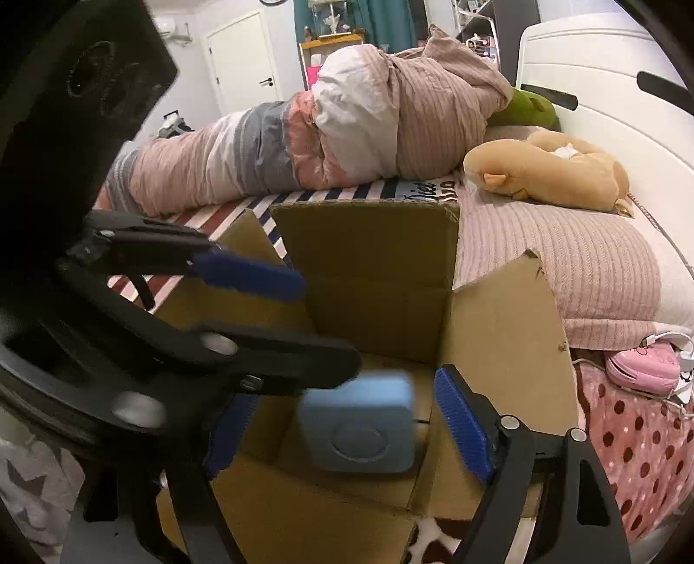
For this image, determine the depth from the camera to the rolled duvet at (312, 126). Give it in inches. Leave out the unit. 20.4
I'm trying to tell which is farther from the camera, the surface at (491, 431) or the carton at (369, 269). carton at (369, 269)
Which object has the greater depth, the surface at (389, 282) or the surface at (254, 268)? surface at (389, 282)
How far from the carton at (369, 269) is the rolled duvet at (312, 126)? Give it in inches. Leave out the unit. 19.7
